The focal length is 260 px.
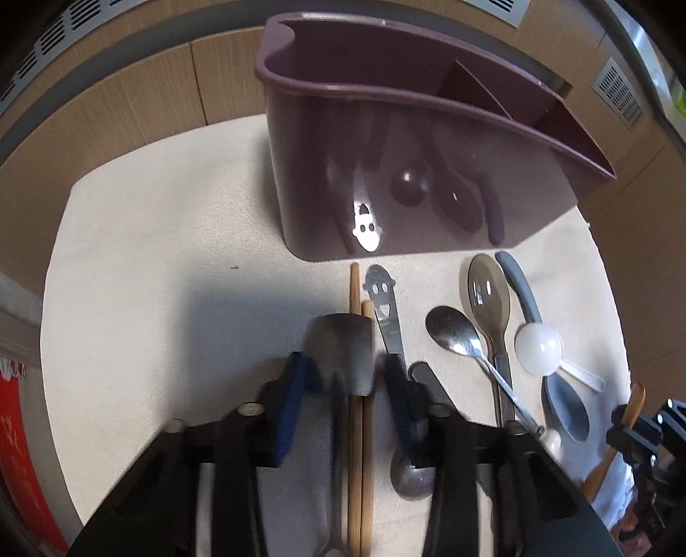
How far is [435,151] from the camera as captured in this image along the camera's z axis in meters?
0.07

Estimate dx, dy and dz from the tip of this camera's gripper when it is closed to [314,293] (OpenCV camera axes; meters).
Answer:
(-0.015, -0.033, 0.009)

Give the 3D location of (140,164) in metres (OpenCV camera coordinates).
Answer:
(-0.175, -0.108, 0.158)

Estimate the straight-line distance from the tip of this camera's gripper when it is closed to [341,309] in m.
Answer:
0.03

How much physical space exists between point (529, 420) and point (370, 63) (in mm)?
224

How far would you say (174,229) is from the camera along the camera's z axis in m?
0.14

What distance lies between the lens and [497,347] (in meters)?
0.14

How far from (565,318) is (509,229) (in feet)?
0.33

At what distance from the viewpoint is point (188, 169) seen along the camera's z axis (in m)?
0.16

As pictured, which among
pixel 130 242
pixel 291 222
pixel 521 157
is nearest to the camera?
pixel 521 157

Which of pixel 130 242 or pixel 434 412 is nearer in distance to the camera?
pixel 434 412

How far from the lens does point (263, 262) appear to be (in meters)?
0.14

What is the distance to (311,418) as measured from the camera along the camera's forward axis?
11.7 centimetres

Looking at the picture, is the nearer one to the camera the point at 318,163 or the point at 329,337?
the point at 318,163

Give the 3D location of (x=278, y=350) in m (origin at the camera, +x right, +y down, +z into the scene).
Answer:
(-0.032, 0.030, 0.126)

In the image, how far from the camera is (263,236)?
147mm

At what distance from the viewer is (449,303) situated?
0.15 meters

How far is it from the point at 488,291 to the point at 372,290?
71mm

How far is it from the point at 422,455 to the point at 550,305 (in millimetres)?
170

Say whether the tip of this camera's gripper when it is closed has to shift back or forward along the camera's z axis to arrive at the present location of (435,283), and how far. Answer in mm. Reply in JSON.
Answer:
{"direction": "forward", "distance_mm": 21}

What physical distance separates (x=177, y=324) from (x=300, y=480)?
10.4 cm

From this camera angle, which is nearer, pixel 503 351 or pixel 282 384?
pixel 282 384

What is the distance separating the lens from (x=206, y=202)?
0.494 ft

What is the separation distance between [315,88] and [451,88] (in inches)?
4.08

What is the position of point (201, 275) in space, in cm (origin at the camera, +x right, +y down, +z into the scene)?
(-8.0, -0.8, 13.3)

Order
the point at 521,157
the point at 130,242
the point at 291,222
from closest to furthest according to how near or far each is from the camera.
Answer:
the point at 521,157, the point at 291,222, the point at 130,242

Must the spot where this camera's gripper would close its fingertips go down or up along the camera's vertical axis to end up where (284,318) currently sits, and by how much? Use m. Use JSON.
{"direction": "up", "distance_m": 0.020}
